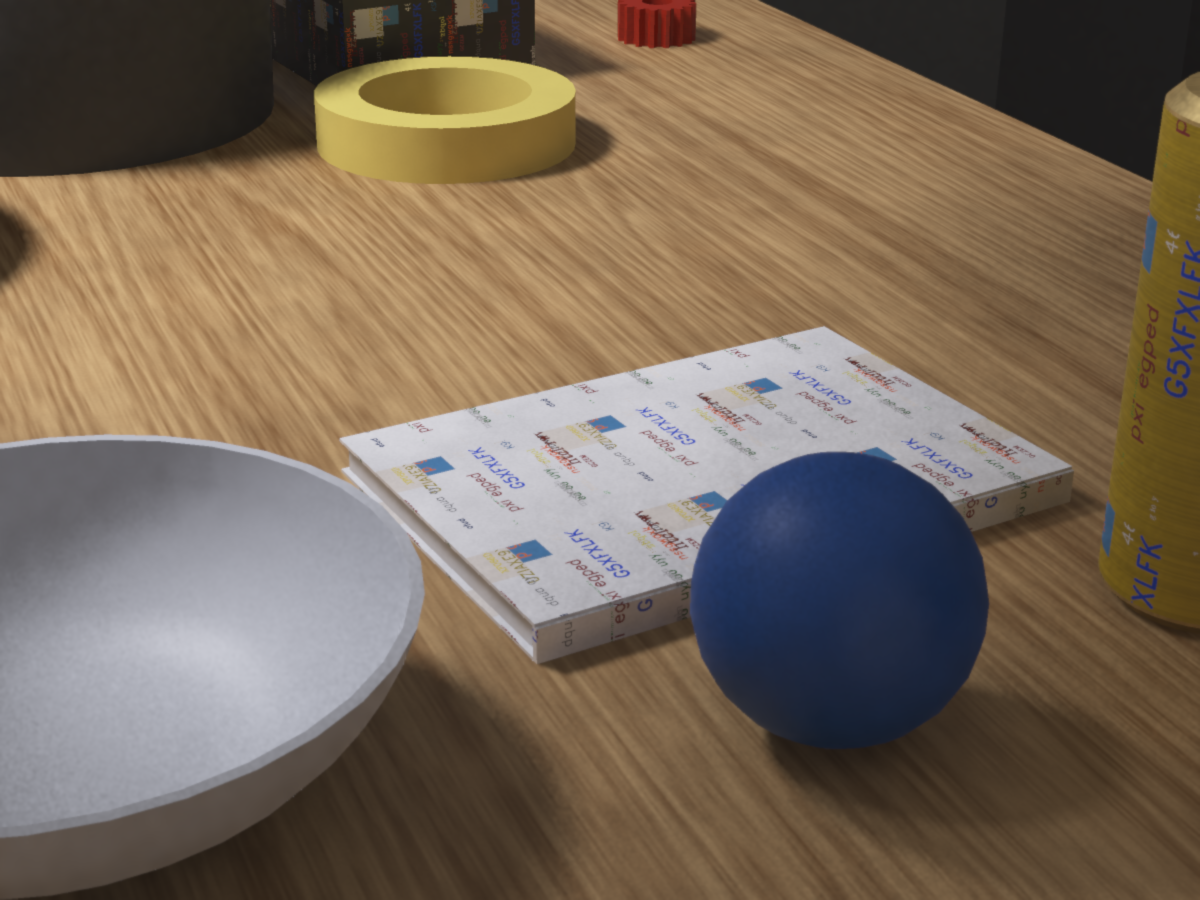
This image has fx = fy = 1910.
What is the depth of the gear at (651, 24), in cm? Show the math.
Actual span ≈ 4.1 cm
Opposite edges: (617, 24), (695, 24)
Apparent span = 695 - 617 = 78 px
Distance from the camera = focal length * actual span / apparent span = 1910 * 4.1 / 78 = 100.4 cm
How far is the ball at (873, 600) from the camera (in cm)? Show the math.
Actual span ≈ 6.5 cm
Opposite edges: (690, 600), (988, 600)
Apparent span = 988 - 690 = 298 px
Distance from the camera = focal length * actual span / apparent span = 1910 * 6.5 / 298 = 41.7 cm
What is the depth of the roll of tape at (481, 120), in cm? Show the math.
Actual span ≈ 11.1 cm
Opposite edges: (316, 120), (575, 120)
Apparent span = 575 - 316 = 259 px
Distance from the camera = focal length * actual span / apparent span = 1910 * 11.1 / 259 = 81.9 cm
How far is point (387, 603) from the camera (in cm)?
43.0
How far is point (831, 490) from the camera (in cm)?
40.9
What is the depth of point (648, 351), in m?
0.641
